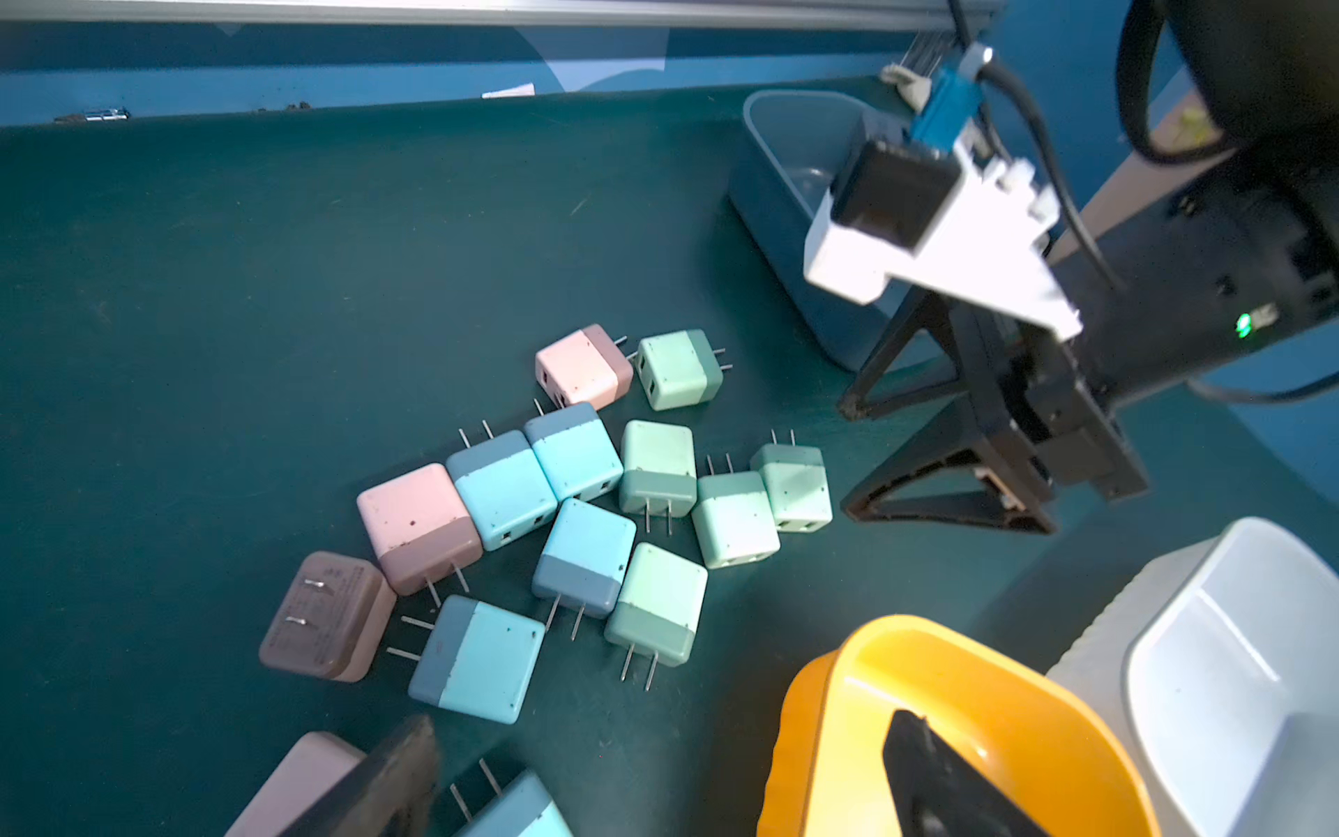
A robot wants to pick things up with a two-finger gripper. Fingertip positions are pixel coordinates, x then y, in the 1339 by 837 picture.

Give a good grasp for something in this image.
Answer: [[409, 639], [554, 681]]

